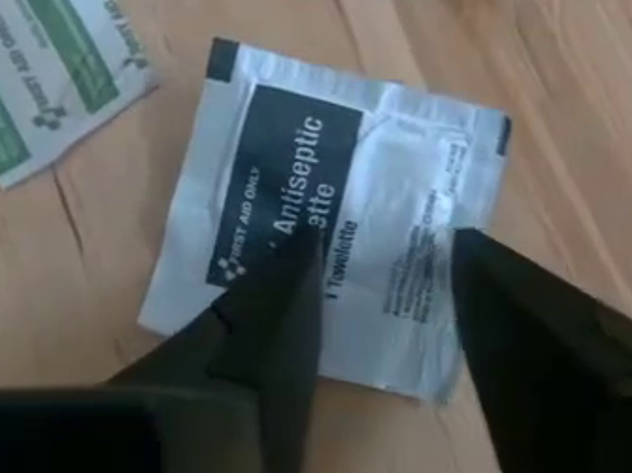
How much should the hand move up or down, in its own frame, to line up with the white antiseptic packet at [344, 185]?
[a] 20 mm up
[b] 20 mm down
a
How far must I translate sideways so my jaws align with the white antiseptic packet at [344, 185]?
9 mm to the left
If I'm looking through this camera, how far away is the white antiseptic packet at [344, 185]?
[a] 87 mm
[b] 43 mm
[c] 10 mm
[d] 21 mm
a
